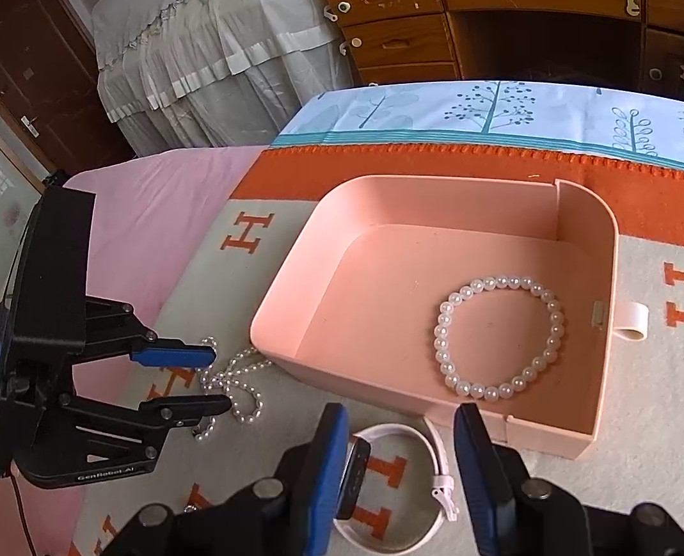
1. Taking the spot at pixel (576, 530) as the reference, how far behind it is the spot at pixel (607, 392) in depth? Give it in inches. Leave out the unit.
4.1
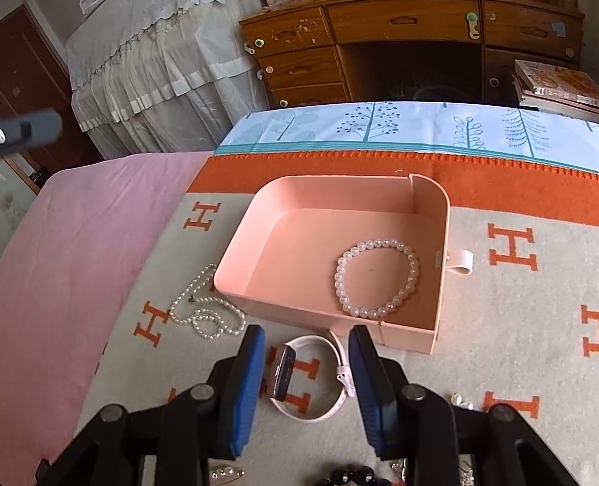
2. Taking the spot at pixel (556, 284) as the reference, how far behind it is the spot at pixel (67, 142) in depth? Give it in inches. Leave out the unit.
83.7
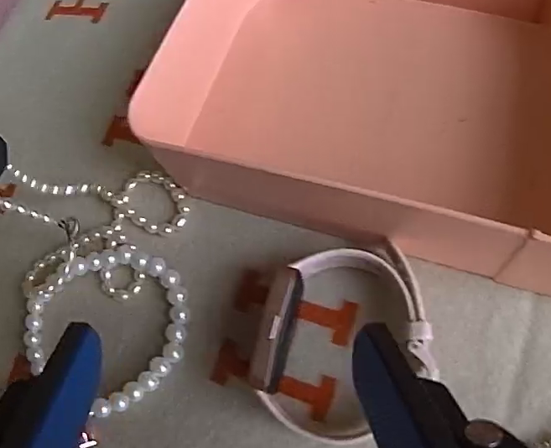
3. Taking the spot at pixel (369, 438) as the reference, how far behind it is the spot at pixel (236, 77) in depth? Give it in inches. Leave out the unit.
2.6
